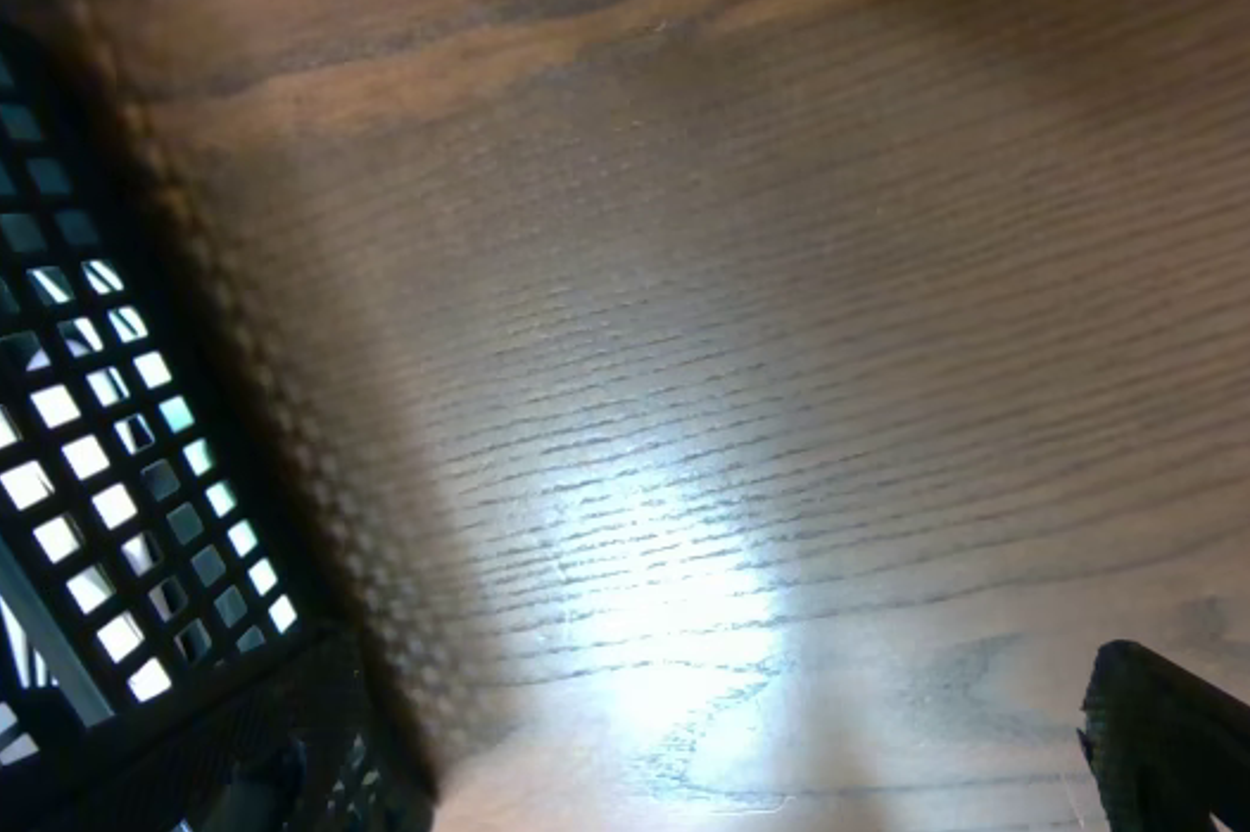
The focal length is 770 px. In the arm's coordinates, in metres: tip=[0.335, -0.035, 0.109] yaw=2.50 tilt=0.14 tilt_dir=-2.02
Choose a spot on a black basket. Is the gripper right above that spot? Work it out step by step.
Black basket: at (141, 576)
Spot straight below the gripper: (732, 409)
Offset right in the picture ≈ -0.132 m
Offset up in the picture ≈ -0.024 m
Picture right, in the arm's axes = (cos(yaw), sin(yaw)) = (cos(2.50), sin(2.50)) = (-0.801, 0.598)
Picture up, in the arm's axes = (-sin(yaw), cos(yaw)) = (-0.598, -0.801)
Move = offset right · picture right + offset up · picture up = -0.132 · (-0.801, 0.598) + (-0.024) · (-0.598, -0.801) = (0.120, -0.060) m
Target = tip + move = (0.335, -0.035) + (0.120, -0.060) = (0.455, -0.095) m
Length of the move = √(0.120² + (-0.060)²) = 0.134 m
Lined up (within 0.02 m)? 0.134 ≥ 0.02, so no
